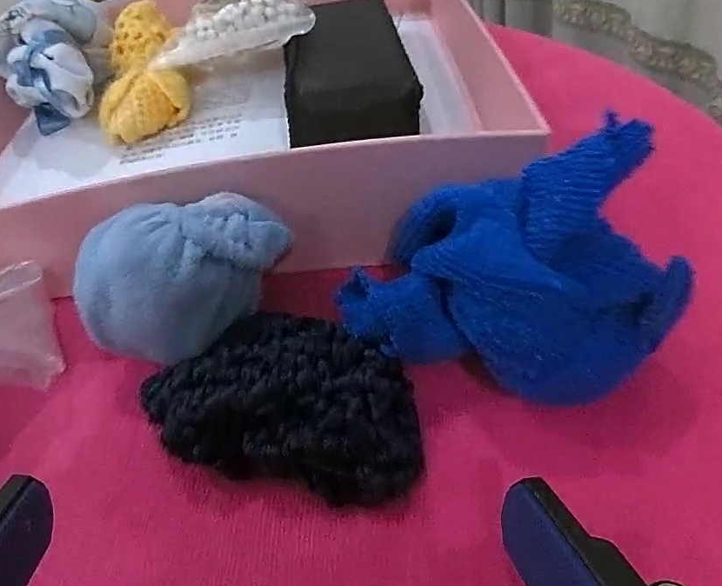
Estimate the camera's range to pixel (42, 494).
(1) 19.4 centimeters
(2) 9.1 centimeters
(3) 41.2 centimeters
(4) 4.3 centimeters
2
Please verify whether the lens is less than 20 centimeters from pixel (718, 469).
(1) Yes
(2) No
1
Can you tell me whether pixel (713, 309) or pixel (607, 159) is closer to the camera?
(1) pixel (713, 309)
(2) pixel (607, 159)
2
